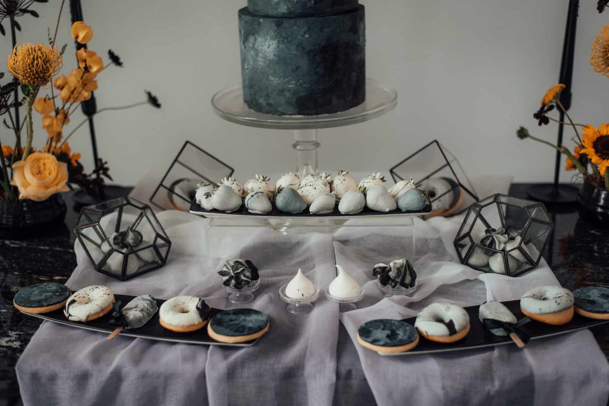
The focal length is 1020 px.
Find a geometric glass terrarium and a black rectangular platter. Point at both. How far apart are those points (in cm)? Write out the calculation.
Geometric glass terrarium: at (504, 235), depth ≈ 164.2 cm
Black rectangular platter: at (307, 212), depth ≈ 162.1 cm
Offset in the image plane ≈ 32.0 cm
Depth offset = 164.2 - 162.1 = 2.1 cm
Straight-line distance = √(offset in the image plane² + depth offset²) = √(32.0² + 2.1²) = 32.1 cm
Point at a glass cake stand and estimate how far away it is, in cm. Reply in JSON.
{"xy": [304, 123], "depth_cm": 166.1}
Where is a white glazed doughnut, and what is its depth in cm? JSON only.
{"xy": [443, 322], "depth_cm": 144.8}
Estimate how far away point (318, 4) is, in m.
1.64
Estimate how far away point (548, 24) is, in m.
2.20
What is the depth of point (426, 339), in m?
1.43
